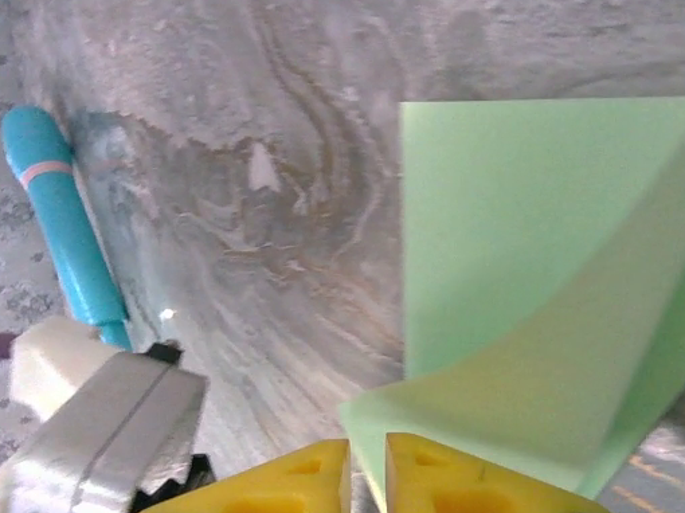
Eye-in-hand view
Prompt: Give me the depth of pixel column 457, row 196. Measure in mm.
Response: 119

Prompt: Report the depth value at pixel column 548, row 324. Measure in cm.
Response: 10

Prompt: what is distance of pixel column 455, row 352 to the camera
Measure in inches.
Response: 5

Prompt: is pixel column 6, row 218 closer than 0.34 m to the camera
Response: Nope

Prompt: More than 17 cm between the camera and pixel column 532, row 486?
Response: Nope

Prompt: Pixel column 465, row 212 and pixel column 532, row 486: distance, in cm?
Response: 6

